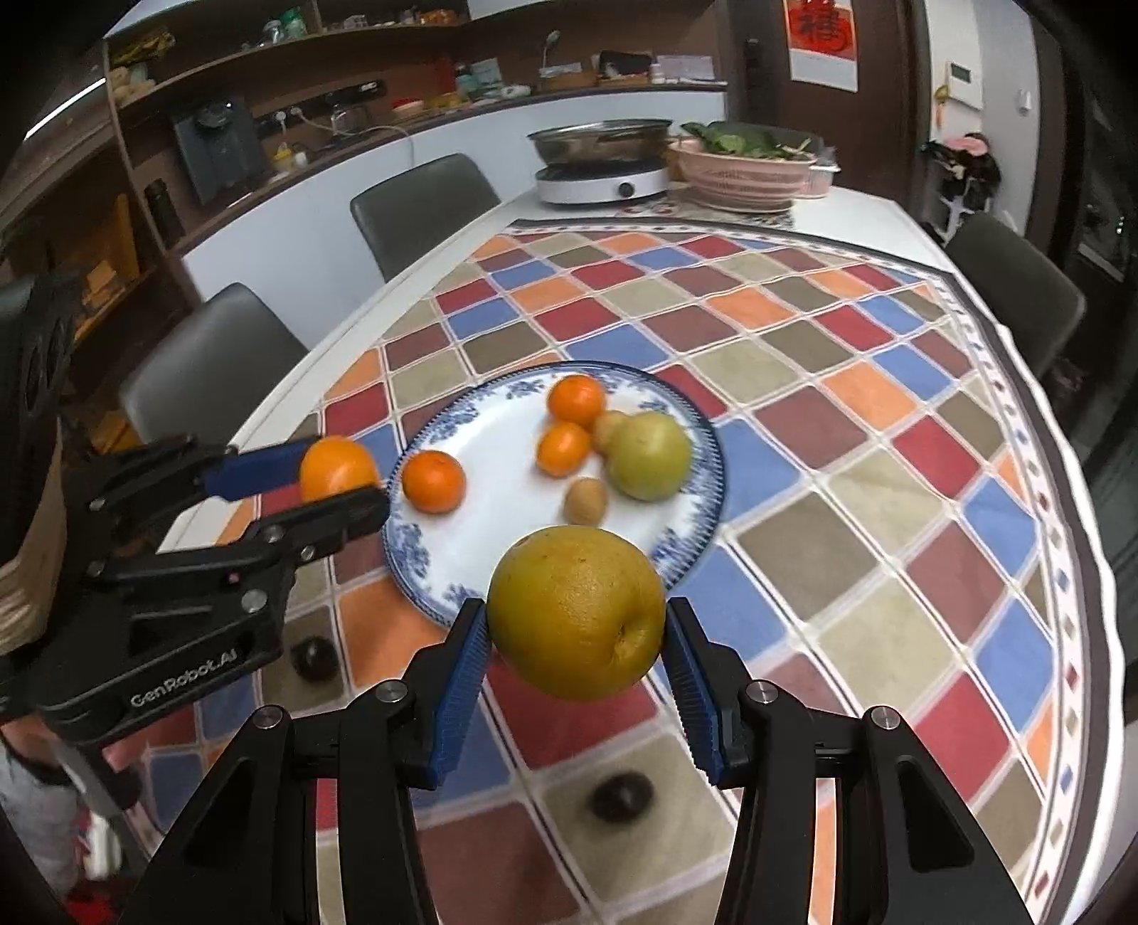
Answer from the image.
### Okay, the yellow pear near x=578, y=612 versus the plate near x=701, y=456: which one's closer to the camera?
the yellow pear

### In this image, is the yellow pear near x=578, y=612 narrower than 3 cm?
no

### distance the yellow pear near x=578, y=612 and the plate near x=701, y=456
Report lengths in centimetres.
17.8 cm

